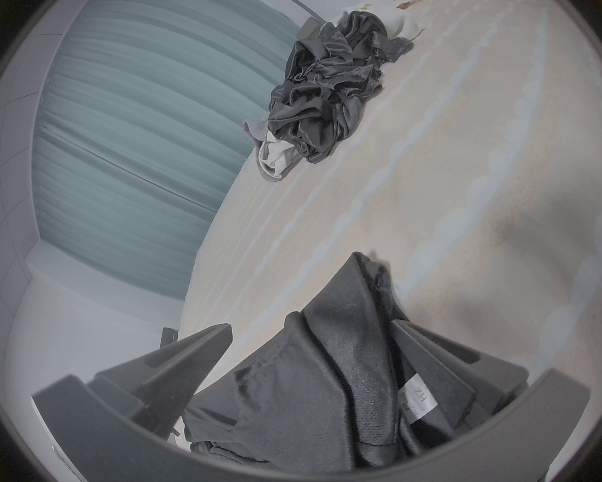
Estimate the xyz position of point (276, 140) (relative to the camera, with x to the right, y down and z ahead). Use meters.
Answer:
(-0.043, -0.172, 0.270)

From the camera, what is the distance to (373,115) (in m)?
0.176

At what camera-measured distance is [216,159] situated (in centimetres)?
128.2

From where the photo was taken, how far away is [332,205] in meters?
0.177

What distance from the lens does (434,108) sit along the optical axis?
0.109 m

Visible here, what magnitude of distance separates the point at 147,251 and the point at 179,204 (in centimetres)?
75.8

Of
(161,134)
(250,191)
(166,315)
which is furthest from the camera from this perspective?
(166,315)

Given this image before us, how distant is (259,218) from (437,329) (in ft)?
1.067

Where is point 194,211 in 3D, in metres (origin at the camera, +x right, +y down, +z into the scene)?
(-1.012, -0.276, 1.484)

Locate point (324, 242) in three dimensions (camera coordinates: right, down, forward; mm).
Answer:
(23, 1, 167)

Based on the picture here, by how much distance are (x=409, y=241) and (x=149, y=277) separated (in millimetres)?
2610

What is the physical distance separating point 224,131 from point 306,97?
1335 millimetres

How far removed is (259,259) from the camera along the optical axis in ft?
0.890

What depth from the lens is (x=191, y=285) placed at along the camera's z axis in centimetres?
102.6

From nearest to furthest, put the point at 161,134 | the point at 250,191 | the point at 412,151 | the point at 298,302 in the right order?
the point at 412,151 → the point at 298,302 → the point at 250,191 → the point at 161,134

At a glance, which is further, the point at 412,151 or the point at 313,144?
the point at 313,144

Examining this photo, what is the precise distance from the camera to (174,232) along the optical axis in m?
1.542

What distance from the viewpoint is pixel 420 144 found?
11.4 cm

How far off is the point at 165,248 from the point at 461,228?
2.195 m

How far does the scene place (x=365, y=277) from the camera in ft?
0.352

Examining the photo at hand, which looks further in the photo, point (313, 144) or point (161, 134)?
point (161, 134)

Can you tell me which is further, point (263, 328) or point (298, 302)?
point (263, 328)

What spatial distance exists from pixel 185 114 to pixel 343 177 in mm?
1533
